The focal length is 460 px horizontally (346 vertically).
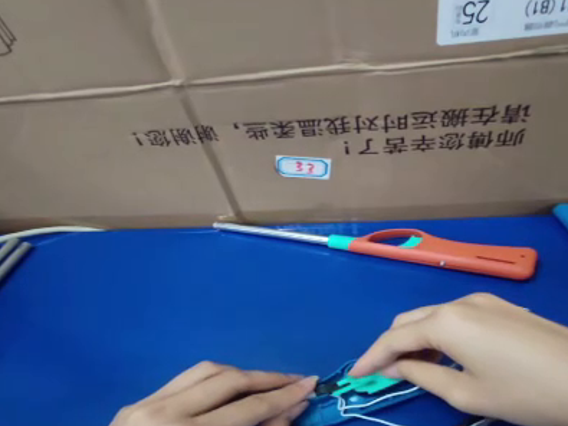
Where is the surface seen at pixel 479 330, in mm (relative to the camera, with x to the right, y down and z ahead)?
(81, 64, 178)

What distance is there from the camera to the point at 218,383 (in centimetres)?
22.7

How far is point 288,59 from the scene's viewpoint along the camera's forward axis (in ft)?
1.004

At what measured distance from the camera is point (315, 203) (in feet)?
1.334

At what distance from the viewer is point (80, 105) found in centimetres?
36.3

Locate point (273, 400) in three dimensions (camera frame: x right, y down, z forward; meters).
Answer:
(-0.005, 0.129, 0.227)

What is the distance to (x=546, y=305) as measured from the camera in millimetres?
299

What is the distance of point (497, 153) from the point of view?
1.111 ft

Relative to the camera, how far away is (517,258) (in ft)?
1.034

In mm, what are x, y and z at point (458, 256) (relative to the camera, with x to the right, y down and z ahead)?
(131, 43, 329)

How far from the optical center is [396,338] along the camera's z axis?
21.1 centimetres

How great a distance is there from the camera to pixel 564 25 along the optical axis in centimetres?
26.2
